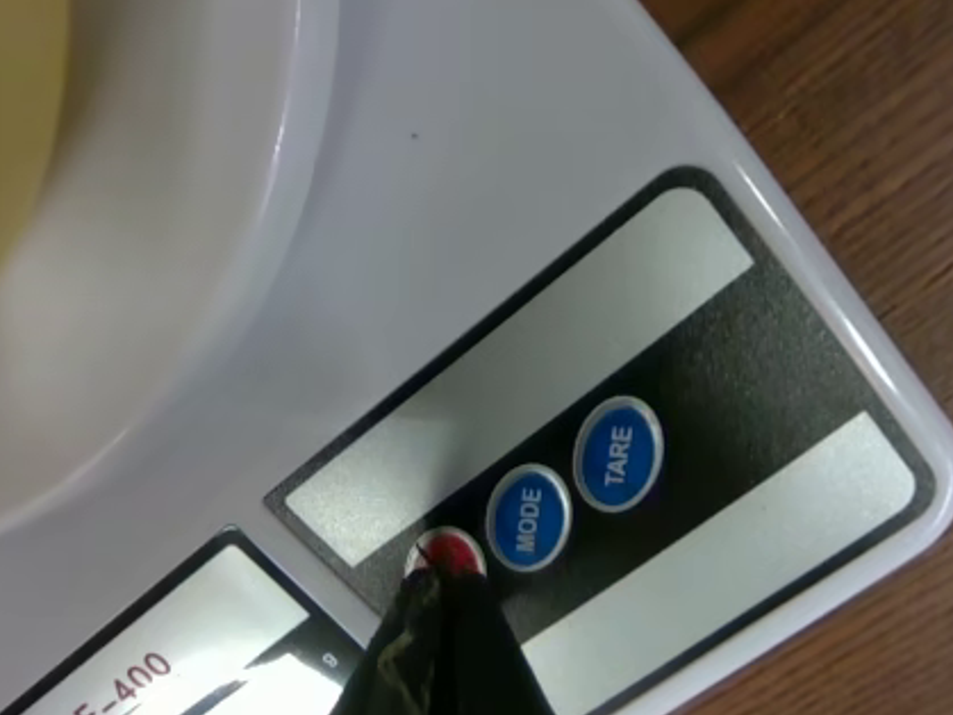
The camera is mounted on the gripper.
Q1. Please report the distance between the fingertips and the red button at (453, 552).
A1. 0.7 centimetres

